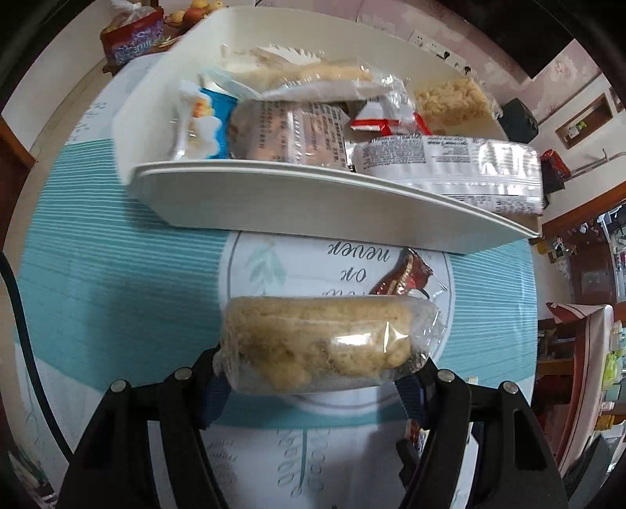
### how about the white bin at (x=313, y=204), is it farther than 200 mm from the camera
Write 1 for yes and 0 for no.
0

